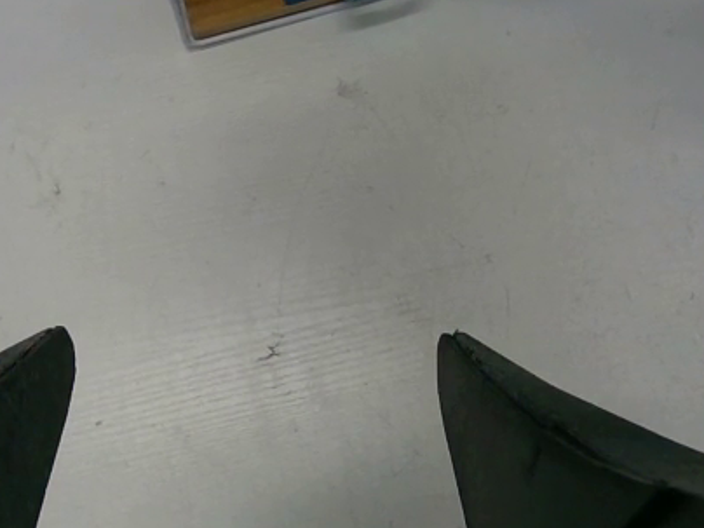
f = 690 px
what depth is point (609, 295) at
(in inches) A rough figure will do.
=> About 16 in from the camera.
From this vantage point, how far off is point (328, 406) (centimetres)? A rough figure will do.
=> That's 39 cm.
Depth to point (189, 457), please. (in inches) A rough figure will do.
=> About 15 in.
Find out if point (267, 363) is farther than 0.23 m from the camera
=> yep
